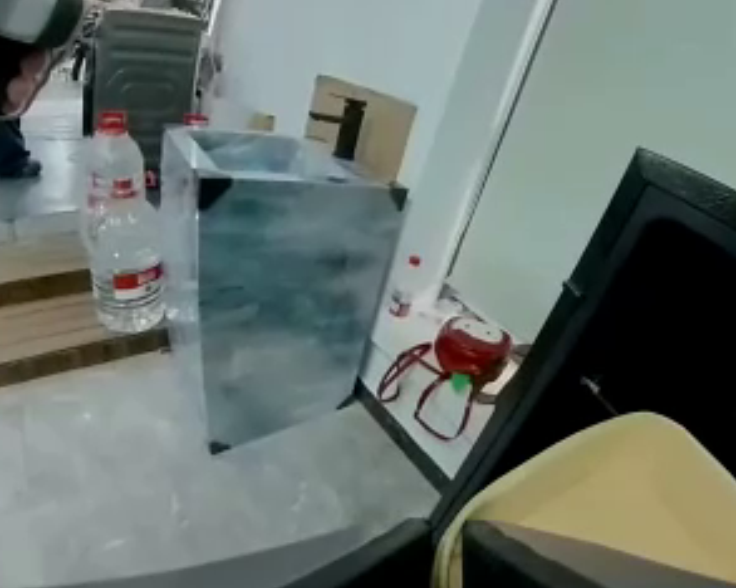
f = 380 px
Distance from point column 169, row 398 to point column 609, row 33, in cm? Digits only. 170.1
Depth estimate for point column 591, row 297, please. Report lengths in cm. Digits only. 24.7
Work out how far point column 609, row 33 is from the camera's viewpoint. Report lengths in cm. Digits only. 74.9
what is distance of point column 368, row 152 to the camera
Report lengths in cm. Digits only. 113.4
